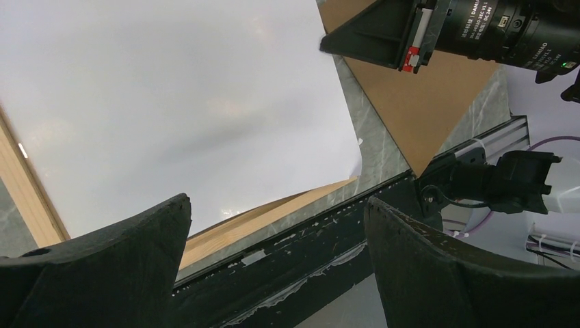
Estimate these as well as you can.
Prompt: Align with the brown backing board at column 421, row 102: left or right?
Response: right

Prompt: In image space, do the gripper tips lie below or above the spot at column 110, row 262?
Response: above

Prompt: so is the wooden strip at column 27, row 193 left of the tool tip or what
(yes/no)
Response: yes

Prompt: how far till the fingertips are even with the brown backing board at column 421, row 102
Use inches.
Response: 12.1 in

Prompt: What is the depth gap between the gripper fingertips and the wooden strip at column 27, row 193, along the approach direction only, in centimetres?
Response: 5.2 cm

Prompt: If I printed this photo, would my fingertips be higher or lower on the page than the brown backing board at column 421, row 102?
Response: lower

